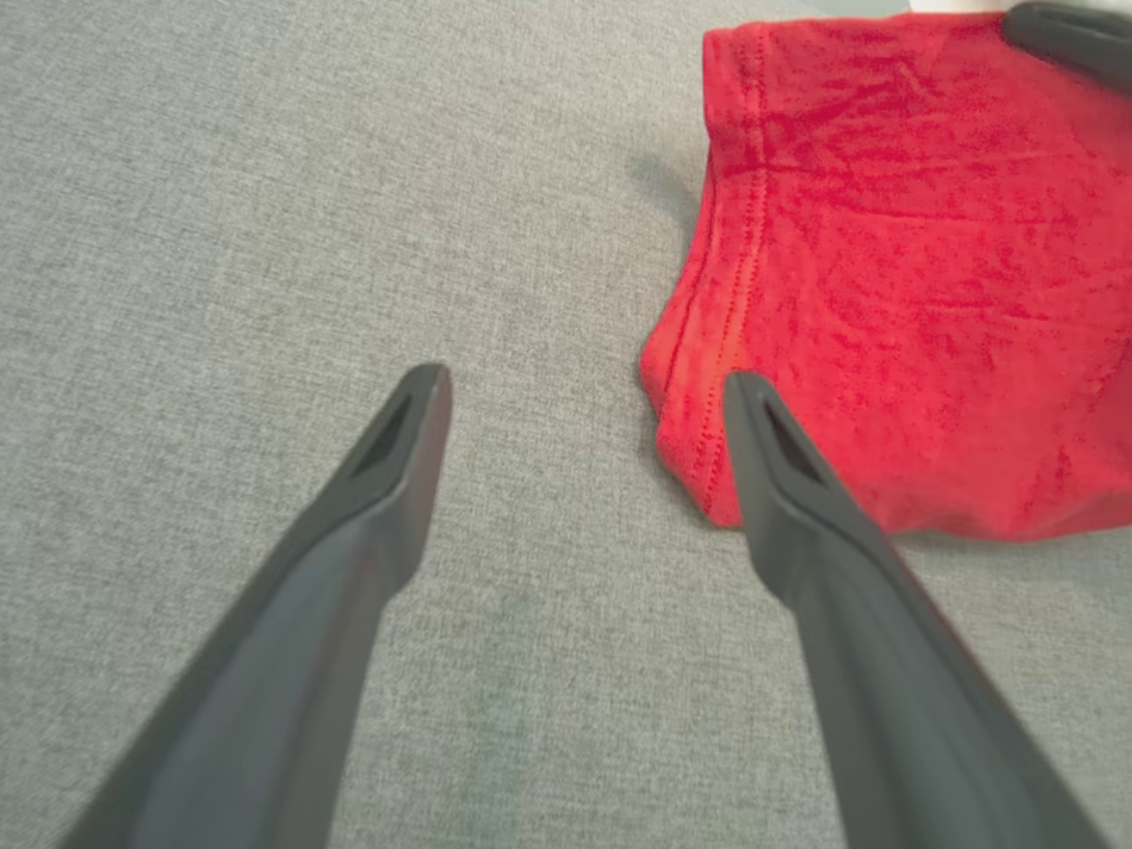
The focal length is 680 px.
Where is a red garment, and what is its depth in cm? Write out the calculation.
Pixel: (1030, 287)
Opposite edges: (1006, 539), (1030, 56)
Size in the image = √((1030 − 1006)² + (539 − 56)²) = 484 px
Actual size ≈ 13.6 cm
Distance from the camera = focal length × actual size ÷ size in the image = 680 × 13.6 ÷ 484 = 19.1 cm
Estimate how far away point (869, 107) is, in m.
0.196
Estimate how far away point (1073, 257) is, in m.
0.180
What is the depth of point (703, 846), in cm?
15.8
